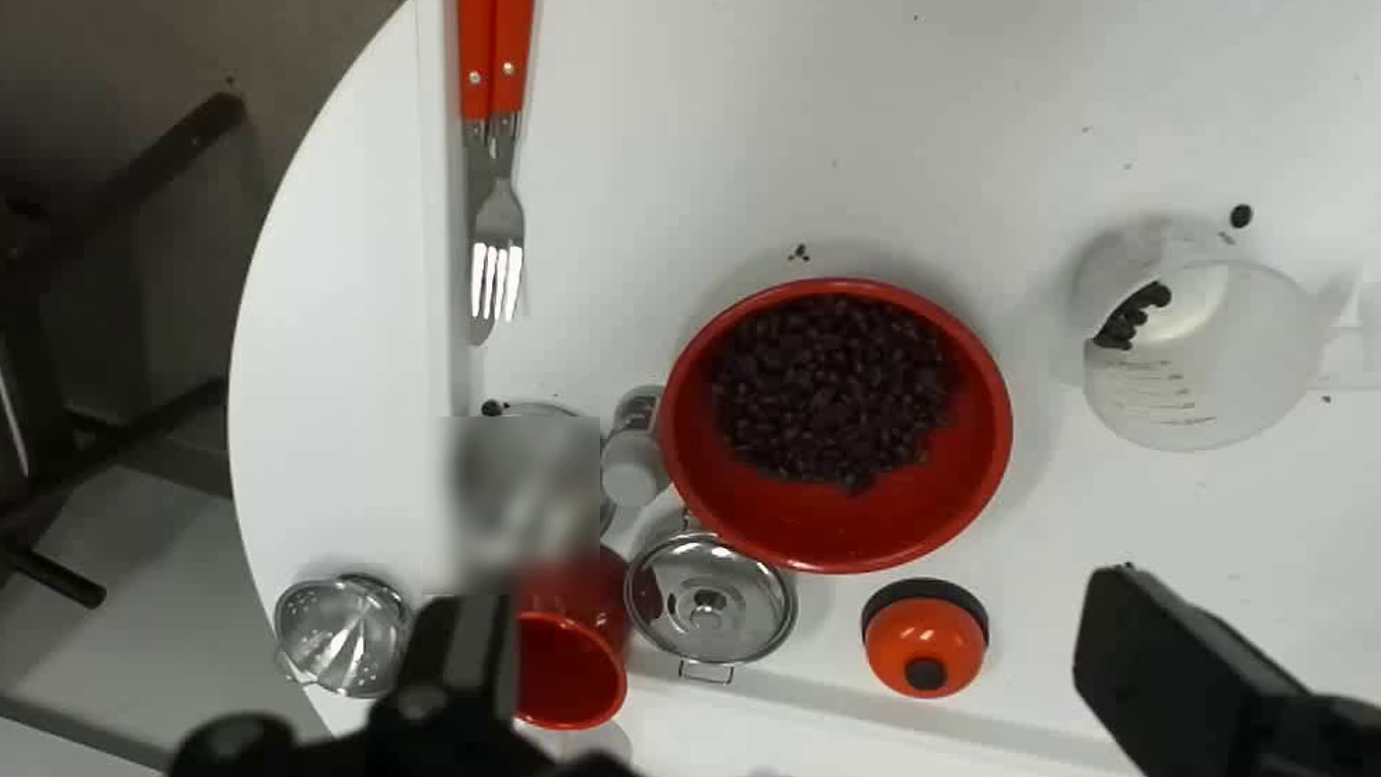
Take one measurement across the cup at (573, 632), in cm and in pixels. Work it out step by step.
Actual span: about 10.6 cm
Edges: (572, 728), (574, 556)
Span in pixels = sqrt((574 - 572)^2 + (728 - 556)^2) = 172 px
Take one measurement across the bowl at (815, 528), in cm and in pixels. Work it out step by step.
Actual span: about 16.9 cm
Edges: (658, 425), (1011, 425)
Span in pixels = 1011 - 658 = 353 px
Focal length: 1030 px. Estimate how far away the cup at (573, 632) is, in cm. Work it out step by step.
Depth = focal length * actual span / span in pixels = 1030 * 10.6 / 172 = 63.5 cm
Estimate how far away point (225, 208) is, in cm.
150.6
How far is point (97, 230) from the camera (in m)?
1.135
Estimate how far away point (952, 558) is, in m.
0.588
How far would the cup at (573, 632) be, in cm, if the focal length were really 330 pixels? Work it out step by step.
Depth = focal length * actual span / span in pixels = 330 * 10.6 / 172 = 20.3 cm
